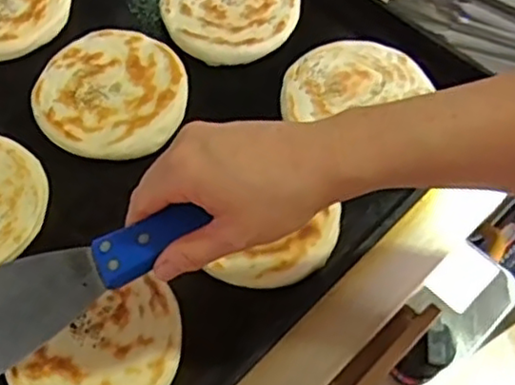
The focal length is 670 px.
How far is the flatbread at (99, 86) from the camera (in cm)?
57.9
